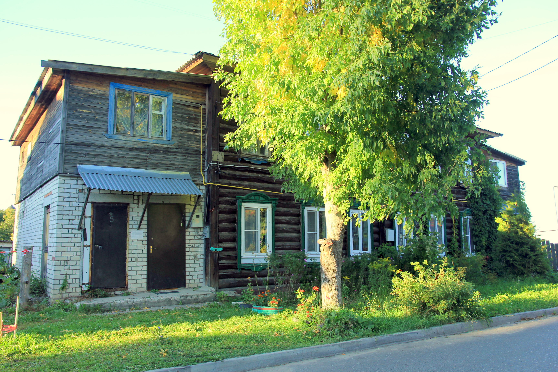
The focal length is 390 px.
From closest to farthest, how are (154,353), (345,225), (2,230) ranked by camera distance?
(154,353) < (345,225) < (2,230)

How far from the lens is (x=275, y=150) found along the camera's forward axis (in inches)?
338

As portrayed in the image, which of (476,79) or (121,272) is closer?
(476,79)

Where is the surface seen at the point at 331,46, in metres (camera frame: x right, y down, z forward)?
(0.96, -2.55, 7.12)

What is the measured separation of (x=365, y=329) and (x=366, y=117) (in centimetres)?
374

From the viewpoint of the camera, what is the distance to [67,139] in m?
9.81

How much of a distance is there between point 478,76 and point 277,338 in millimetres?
6015

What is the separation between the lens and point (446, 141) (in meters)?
6.99

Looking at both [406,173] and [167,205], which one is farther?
[167,205]

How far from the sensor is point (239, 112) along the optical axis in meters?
8.42

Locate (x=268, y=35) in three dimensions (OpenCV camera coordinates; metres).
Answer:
(-0.21, -3.16, 8.13)

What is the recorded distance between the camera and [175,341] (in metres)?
6.07

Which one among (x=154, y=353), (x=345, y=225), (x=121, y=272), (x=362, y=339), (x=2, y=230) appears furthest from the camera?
(x=2, y=230)

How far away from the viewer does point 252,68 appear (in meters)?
8.02

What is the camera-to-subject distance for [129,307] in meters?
9.09

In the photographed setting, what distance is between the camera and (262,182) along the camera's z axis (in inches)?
490

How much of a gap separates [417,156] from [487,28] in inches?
103

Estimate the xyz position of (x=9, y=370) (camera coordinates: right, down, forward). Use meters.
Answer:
(-3.27, 2.24, 4.70)

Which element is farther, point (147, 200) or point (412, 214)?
point (147, 200)

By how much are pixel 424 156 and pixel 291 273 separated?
4.75 m

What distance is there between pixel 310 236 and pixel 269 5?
25.2 feet

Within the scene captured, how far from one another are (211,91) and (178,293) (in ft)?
19.6

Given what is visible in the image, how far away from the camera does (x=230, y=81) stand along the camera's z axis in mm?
10281
